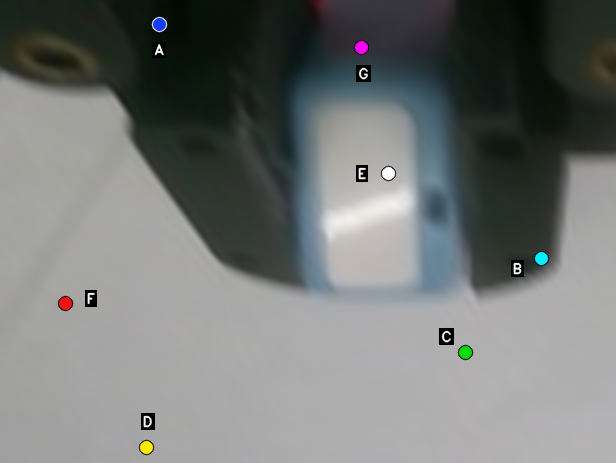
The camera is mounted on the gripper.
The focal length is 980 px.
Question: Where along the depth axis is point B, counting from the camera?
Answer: 10.3 cm

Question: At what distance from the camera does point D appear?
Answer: 20.9 cm

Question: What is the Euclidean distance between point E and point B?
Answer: 2.1 cm

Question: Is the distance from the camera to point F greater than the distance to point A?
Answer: Yes

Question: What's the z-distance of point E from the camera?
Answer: 9.5 cm

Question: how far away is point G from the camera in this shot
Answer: 9.5 cm

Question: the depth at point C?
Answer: 18.3 cm

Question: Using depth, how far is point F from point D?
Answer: 3.7 cm

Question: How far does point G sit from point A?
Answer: 2.0 cm

